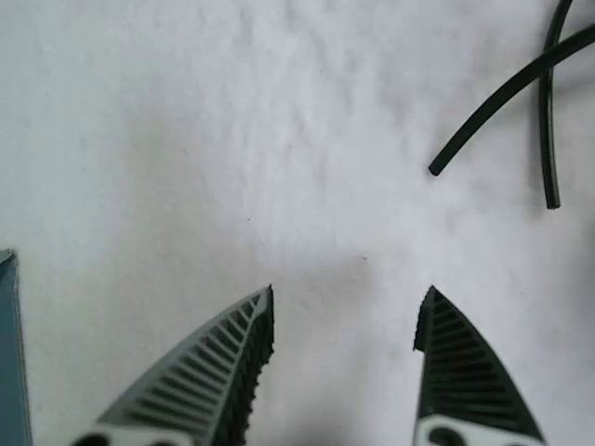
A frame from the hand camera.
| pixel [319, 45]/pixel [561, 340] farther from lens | pixel [319, 45] |
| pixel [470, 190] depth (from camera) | 13.5 centimetres |
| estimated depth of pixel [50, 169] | 17.8 centimetres |
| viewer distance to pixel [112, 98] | 17.2 centimetres |
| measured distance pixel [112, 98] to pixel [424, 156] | 12.4 centimetres |
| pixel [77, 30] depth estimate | 17.7 centimetres |
